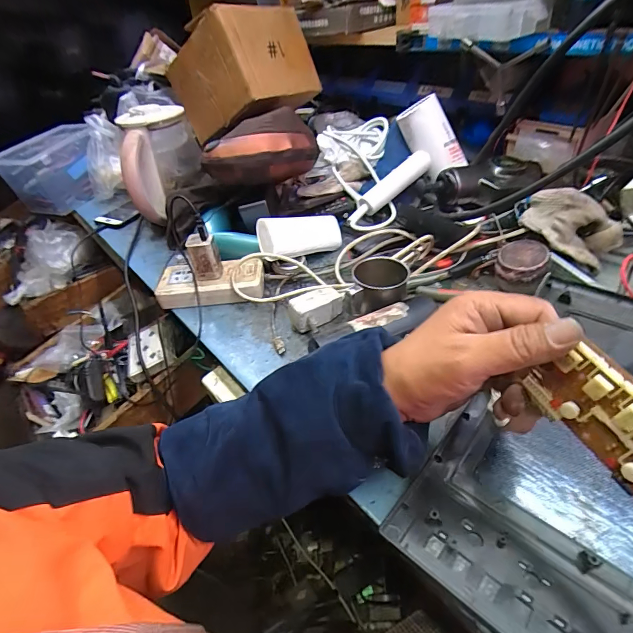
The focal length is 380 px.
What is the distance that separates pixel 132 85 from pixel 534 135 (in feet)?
2.607

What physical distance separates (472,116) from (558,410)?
0.691 meters

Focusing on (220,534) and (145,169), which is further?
(145,169)

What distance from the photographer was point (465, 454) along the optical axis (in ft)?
1.099

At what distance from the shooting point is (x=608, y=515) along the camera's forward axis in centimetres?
28.8

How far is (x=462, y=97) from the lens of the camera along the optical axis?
723mm

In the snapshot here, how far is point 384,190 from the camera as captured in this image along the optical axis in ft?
2.094

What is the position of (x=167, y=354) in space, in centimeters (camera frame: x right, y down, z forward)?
(-23.3, 5.9, 59.6)

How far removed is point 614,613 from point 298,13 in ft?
2.868

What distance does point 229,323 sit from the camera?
1.709ft

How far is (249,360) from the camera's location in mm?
470

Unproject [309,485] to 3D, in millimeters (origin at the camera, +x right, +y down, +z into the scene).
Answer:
(-6, 134, 304)

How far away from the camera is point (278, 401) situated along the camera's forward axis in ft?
0.990

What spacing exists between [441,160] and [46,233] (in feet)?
2.897

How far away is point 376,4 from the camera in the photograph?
26.70 inches

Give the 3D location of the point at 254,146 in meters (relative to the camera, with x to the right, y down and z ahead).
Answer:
(-0.090, -0.245, 0.551)

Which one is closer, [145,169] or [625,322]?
[625,322]

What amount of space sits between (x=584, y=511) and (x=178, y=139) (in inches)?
35.26

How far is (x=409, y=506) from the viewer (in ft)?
0.998

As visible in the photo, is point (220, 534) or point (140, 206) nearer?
point (220, 534)

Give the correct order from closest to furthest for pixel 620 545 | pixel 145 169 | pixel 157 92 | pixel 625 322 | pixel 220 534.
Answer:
1. pixel 620 545
2. pixel 220 534
3. pixel 625 322
4. pixel 145 169
5. pixel 157 92

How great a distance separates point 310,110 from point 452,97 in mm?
425

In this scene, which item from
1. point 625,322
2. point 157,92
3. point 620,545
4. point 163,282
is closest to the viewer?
point 620,545
